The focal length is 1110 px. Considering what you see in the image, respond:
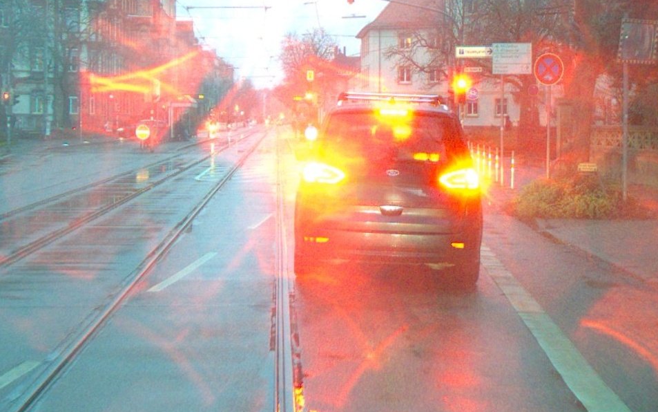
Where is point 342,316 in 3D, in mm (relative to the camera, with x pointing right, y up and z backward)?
(128, -954, -10224)

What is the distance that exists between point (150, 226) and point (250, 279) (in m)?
42.3

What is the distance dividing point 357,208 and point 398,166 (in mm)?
530

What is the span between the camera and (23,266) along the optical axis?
12.1 metres

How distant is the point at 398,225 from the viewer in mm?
10323

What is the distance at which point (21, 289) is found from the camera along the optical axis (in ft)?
34.4

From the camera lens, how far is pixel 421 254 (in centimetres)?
1034

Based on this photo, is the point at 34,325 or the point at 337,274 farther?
the point at 337,274

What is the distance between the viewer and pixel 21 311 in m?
9.25

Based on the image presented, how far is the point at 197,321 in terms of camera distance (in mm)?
8880

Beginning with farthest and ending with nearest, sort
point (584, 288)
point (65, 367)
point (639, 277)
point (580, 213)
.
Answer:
point (580, 213) > point (639, 277) > point (584, 288) > point (65, 367)

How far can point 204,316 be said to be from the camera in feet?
29.1

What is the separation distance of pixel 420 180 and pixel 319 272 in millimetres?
1243

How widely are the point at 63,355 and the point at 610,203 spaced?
13400mm

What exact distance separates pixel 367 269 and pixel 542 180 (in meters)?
11.5

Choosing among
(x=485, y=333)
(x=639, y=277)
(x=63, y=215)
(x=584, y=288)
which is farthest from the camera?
(x=63, y=215)

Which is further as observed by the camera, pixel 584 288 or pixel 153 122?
pixel 153 122

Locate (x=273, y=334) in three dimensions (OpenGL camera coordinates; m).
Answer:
(-0.41, -0.90, -8.31)

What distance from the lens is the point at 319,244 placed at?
10.4 metres

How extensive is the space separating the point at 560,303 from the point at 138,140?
4350cm

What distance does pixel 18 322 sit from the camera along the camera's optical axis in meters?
8.69

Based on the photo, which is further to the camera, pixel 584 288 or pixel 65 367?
pixel 584 288

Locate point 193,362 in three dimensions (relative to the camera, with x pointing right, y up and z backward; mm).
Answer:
(-869, -952, -7240)
